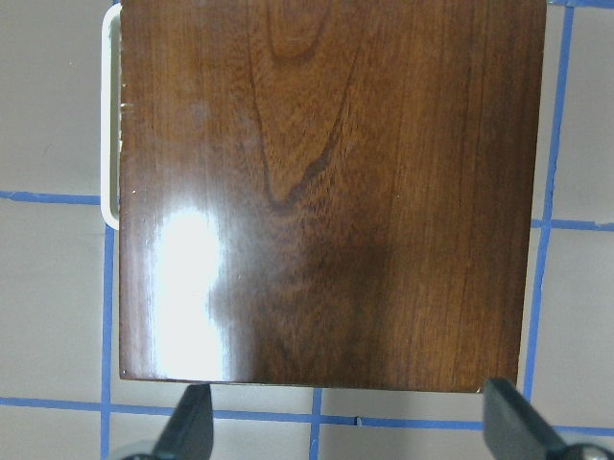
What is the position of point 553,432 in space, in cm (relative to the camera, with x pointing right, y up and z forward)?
(6.2, -5.1, 11.2)

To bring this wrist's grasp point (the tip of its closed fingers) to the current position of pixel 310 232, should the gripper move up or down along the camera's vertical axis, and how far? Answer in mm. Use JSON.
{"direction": "up", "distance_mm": 57}

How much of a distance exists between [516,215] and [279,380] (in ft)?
0.609

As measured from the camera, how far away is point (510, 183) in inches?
11.05

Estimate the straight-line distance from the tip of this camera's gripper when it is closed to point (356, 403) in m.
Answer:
0.380

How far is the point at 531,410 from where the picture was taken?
4.80 inches

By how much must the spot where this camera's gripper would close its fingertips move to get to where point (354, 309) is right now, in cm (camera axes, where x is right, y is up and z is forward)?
(1.6, 0.8, 12.6)

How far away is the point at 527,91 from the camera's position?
0.275 m

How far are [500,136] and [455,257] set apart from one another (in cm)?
8.1

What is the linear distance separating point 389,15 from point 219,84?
11.2cm

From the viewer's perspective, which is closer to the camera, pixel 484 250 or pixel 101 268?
pixel 484 250

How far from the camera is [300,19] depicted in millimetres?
270

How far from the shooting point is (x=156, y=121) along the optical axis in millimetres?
273

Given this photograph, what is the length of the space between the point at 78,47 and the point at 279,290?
14.94 inches

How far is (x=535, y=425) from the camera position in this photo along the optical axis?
4.49 inches

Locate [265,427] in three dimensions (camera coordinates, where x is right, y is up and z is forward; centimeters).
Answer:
(-5.1, -22.6, 51.2)

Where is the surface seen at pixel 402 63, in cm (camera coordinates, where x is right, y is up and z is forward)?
(5.7, 10.3, 27.3)

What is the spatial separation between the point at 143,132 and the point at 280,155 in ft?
0.280

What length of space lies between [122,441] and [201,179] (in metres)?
0.391

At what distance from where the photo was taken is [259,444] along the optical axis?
514 millimetres

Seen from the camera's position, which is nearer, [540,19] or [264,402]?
[540,19]

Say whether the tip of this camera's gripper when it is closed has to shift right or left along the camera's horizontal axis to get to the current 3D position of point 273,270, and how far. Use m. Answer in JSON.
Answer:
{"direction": "left", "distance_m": 0.035}

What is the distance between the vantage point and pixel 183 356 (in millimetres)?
287

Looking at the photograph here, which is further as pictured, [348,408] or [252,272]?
[348,408]

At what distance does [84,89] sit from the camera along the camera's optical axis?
0.479 m
